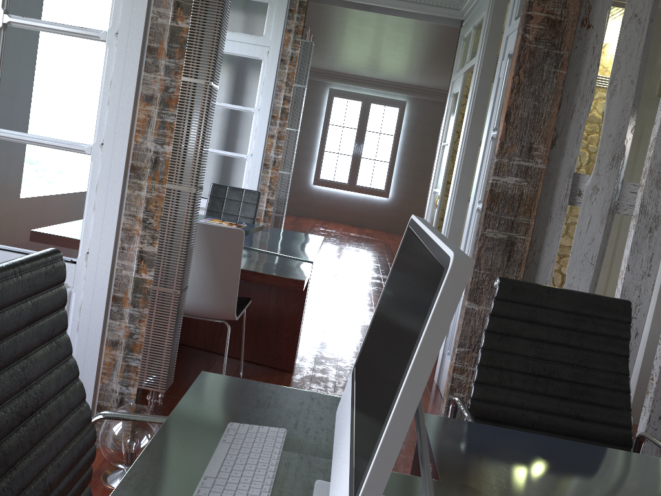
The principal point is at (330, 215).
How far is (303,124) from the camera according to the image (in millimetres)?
11743

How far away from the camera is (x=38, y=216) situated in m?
2.24

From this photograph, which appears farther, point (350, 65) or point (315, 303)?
point (350, 65)

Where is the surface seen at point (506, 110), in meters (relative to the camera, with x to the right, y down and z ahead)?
(0.61, -0.37, 1.99)

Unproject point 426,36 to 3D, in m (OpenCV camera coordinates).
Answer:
(1.21, -2.26, 7.21)

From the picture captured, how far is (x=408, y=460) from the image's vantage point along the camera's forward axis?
8.59ft

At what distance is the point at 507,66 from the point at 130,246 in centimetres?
235

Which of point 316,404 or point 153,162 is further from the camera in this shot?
point 153,162

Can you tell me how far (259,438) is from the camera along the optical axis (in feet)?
3.57

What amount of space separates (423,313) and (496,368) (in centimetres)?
120

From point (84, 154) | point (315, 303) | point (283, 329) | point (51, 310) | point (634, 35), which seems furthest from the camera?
point (315, 303)

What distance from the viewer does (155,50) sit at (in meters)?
2.12

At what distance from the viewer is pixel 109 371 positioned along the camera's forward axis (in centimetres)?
224

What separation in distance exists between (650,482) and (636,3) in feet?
5.10

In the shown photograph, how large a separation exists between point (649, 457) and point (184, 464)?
3.52ft

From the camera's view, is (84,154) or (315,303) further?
(315,303)

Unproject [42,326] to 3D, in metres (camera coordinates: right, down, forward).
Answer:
(-0.54, 0.21, 1.07)

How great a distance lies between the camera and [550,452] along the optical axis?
4.20 ft

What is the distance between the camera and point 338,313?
16.1ft

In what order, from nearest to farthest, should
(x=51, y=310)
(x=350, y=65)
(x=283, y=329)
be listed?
(x=51, y=310), (x=283, y=329), (x=350, y=65)

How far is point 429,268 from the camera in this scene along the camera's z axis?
72cm

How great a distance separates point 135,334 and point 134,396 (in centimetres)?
25

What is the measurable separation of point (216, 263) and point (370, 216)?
9.38 m
